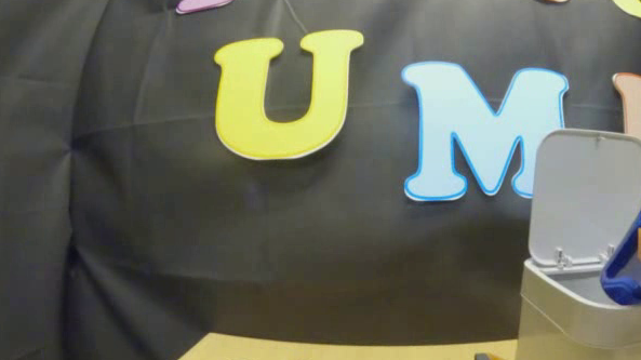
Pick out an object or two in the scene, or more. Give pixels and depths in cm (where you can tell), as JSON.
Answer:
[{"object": "blue pop can", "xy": [626, 263]}, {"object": "light grey bin", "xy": [605, 344], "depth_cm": 18.7}]

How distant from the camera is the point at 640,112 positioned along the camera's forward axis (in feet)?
1.947

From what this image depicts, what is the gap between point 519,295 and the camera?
0.668 m

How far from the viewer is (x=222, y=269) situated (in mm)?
749

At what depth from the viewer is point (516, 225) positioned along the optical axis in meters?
0.676

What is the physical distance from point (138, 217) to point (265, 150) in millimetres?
375

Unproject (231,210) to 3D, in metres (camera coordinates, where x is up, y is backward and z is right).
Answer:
(-0.072, -0.753, -0.200)

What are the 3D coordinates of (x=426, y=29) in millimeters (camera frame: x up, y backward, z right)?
(420, -737, 235)

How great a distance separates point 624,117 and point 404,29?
62.0cm

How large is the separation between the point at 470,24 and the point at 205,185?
0.763 m

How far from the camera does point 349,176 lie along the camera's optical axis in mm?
738

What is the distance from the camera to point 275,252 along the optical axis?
0.741 meters

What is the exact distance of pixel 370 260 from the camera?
0.727 m

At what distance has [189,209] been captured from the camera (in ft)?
2.499

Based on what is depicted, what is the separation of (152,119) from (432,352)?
0.915 metres
